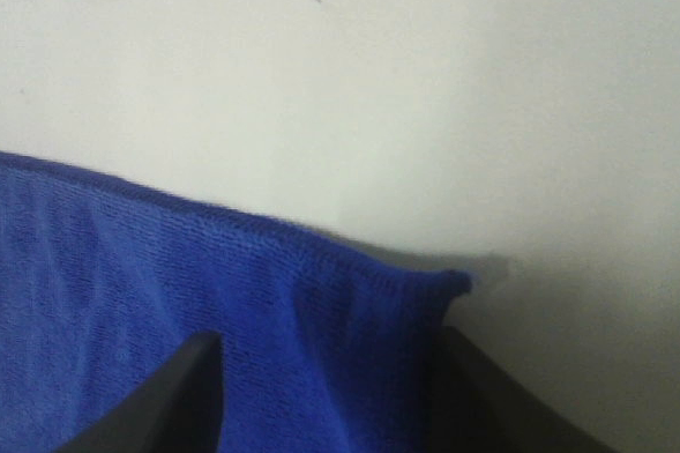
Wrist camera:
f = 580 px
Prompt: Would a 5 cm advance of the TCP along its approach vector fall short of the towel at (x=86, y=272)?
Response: Yep.

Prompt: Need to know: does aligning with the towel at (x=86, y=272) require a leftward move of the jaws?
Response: Yep.

